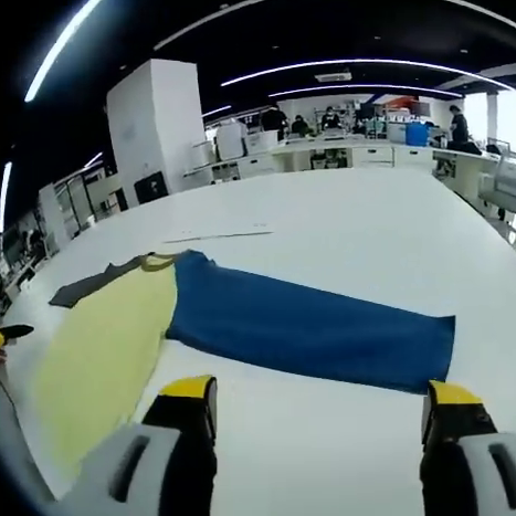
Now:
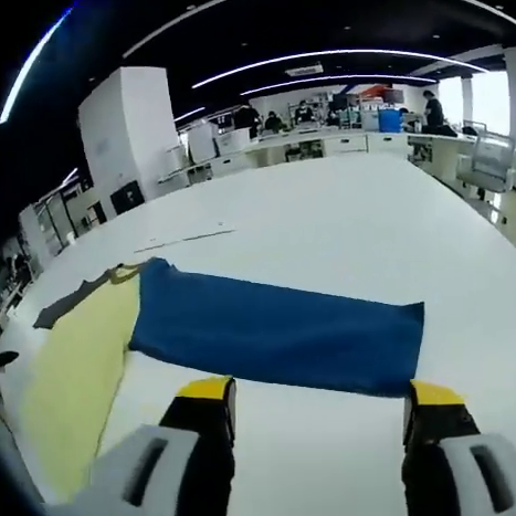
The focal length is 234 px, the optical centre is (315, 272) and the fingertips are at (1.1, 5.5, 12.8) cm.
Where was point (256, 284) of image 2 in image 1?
[297, 285]
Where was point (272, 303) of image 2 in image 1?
[312, 304]
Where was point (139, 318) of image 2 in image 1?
[177, 308]
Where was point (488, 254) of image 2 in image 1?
[507, 274]
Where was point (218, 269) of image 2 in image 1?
[257, 267]
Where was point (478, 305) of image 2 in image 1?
[498, 321]
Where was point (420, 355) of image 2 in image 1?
[451, 364]
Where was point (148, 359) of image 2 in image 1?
[186, 349]
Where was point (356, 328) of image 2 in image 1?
[393, 334]
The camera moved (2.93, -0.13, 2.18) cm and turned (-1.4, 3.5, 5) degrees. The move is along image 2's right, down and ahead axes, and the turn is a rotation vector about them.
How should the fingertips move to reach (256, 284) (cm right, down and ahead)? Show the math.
Match in image 1: (297, 285)
Lens distortion: small
With the camera's turn undone = (297, 285) rotated by (1.4, -3.5, -5) degrees = (284, 281)
Shift in x = 284 - 256 = 28 px
Pixels from centre = 284 - 315 = -31 px
Depth = (focal length * move right - pixels from centre * move ahead) / shift = (234 * 2.93 - (-31) * 2.18) / 28 = (685.62 - (-67.58)) / 28 = 753.2 / 28 = 26.9 cm
Right of the camera ~ -7.0 cm
Down from the camera ~ 1.5 cm
Offset = (right, down, depth) - fingertips = (-7.0, 1.5, 26.9) - (1.1, 5.5, 12.8) = (-8.1, -4.0, 14.1) cm
Is that point where the fingertips would close? no
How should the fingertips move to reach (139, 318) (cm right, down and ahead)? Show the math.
Match in image 1: (177, 308)
Lens distortion: too large to triangulate
Depth by eye ~ 23.1 cm
Right of the camera ~ -22.4 cm
Down from the camera ~ 5.9 cm
Offset = (right, down, depth) - fingertips = (-22.4, 5.9, 23.1) - (1.1, 5.5, 12.8) = (-23.5, 0.4, 10.3) cm
Is that point where the fingertips would close? no
